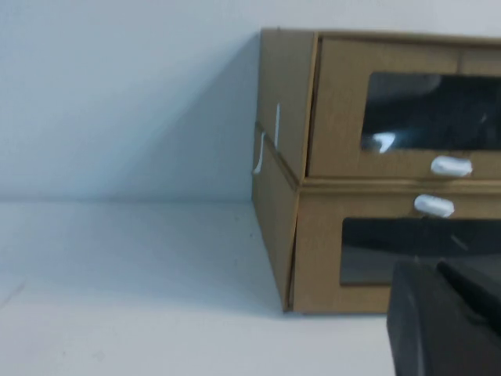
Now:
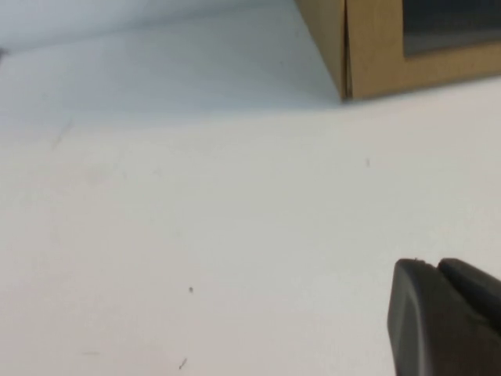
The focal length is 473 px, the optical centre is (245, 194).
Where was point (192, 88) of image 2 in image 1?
[150, 271]
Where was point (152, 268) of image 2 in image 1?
out of view
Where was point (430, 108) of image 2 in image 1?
[358, 334]
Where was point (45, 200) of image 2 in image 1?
out of view
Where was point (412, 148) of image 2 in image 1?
[340, 373]
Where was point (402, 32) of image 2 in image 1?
[340, 264]
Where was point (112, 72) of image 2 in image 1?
[76, 240]
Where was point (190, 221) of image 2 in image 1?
out of view
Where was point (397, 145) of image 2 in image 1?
[327, 367]
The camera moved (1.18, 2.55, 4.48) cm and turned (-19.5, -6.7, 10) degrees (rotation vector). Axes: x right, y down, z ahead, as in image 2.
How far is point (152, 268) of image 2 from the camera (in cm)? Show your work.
In image 1: out of view, so can't triangulate
Depth ≈ 31.5 cm
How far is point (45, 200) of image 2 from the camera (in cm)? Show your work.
In image 1: out of view, so can't triangulate
Depth ≈ 39.2 cm
